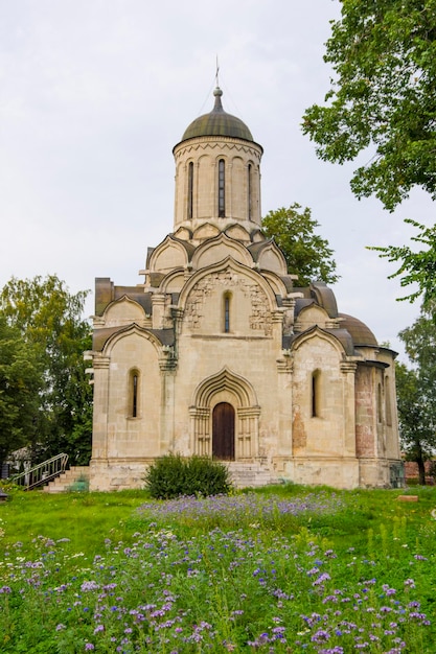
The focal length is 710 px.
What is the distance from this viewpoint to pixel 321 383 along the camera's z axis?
23781 millimetres

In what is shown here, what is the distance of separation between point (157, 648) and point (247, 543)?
255 centimetres

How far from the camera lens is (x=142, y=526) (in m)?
13.3

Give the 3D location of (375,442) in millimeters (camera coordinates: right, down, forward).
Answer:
(5473, 4005, 24484)

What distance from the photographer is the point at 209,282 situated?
24250 mm

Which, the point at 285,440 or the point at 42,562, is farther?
the point at 285,440

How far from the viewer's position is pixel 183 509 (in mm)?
13336

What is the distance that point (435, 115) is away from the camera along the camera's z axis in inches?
527

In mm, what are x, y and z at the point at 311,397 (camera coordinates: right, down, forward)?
(3109, 2358, 23594)

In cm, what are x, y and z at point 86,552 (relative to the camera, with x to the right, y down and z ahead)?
(-197, 337, 1056)

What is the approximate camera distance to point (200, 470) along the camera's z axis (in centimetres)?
1814

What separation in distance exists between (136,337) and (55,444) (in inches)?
543

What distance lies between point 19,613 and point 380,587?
351 centimetres

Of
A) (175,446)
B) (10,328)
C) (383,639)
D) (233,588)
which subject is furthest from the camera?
(10,328)

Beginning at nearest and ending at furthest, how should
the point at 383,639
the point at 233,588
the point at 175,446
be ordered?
the point at 383,639
the point at 233,588
the point at 175,446

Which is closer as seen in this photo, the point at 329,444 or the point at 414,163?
the point at 414,163

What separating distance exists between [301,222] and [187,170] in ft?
26.1

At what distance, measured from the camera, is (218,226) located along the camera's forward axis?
89.0ft

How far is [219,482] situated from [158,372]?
6012 millimetres

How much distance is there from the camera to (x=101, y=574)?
7117mm

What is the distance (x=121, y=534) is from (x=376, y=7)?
11314 millimetres

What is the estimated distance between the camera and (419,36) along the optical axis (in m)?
13.4

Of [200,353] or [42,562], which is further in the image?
[200,353]
